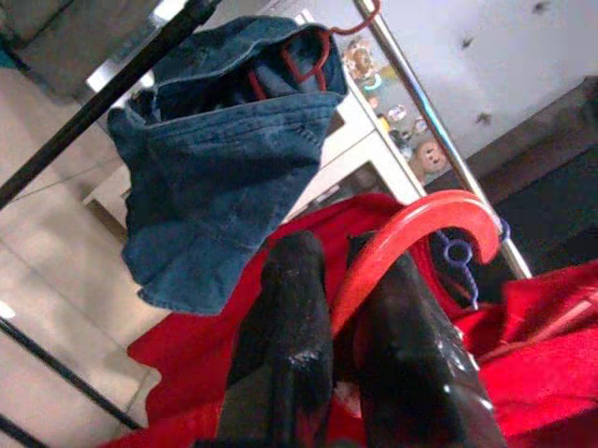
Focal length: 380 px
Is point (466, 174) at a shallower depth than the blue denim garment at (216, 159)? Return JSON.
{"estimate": false}

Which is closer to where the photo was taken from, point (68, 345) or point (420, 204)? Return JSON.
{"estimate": "point (420, 204)"}

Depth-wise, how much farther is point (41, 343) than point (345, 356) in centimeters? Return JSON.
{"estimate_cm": 74}

